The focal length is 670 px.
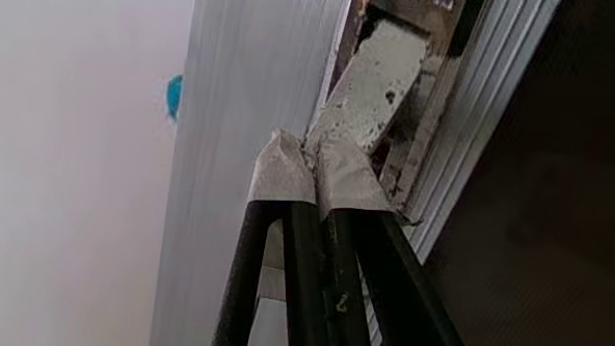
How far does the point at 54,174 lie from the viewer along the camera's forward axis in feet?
2.323

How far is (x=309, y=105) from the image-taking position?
0.561 ft

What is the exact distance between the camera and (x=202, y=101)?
0.626ft

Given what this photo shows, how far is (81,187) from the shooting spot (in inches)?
26.90

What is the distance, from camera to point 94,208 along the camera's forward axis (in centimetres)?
68.2

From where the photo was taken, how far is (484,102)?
0.143m

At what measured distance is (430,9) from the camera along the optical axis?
0.136 metres

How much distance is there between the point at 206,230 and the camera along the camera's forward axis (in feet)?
0.714

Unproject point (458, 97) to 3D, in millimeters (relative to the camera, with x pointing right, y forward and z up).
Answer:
(32, 147, 16)

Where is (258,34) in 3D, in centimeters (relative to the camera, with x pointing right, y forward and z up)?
(-1.3, 17.0, 3.4)

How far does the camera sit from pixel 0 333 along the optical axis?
101.3 centimetres
